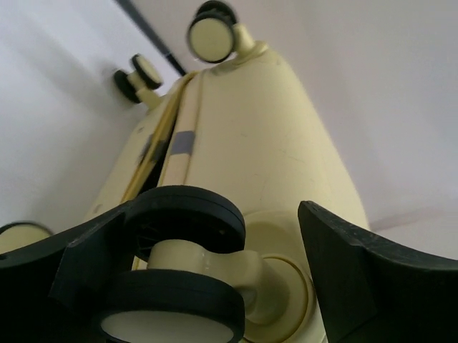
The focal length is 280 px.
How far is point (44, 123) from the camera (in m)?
0.296
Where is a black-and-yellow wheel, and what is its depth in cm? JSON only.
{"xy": [182, 276], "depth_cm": 8.5}
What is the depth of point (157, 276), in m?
0.084
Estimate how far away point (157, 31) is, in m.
0.515
